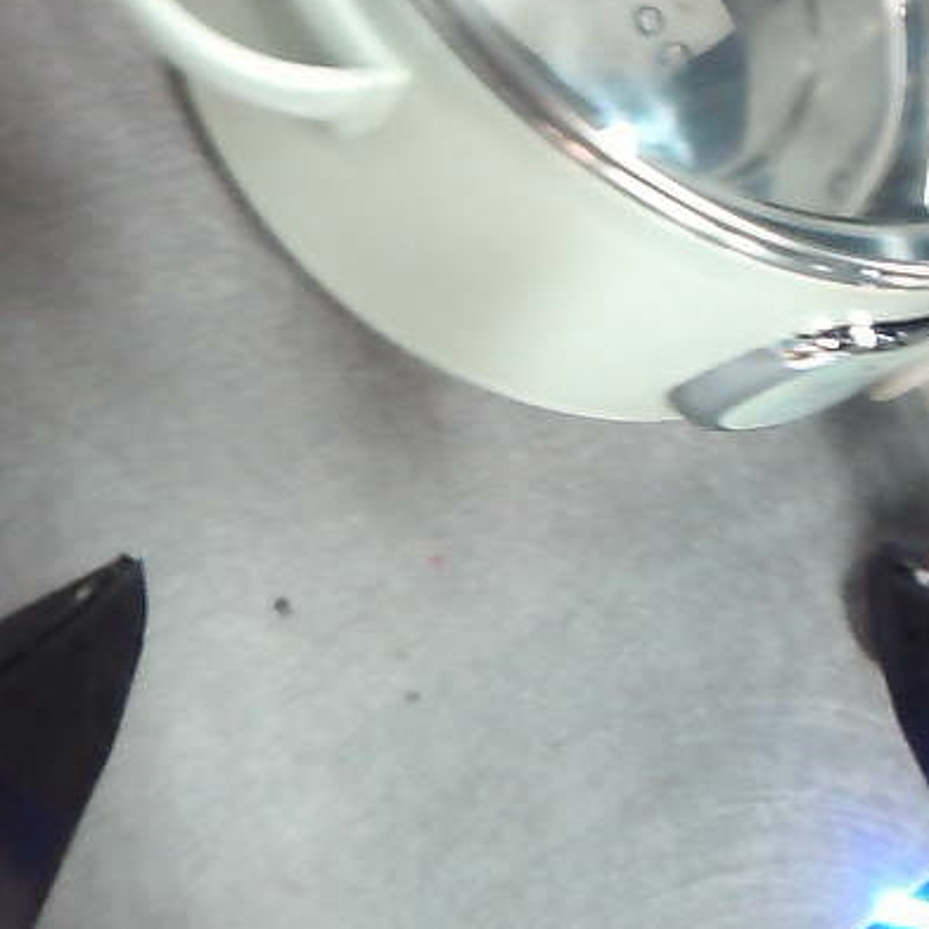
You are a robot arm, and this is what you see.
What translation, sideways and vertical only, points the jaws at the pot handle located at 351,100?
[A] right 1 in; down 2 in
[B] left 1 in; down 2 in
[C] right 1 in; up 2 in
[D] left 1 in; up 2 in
D
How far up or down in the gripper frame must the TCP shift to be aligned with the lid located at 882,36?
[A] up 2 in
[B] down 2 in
A
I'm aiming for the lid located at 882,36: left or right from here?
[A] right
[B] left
A
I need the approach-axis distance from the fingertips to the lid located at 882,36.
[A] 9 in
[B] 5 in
A
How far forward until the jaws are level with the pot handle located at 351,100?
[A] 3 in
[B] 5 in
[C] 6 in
A
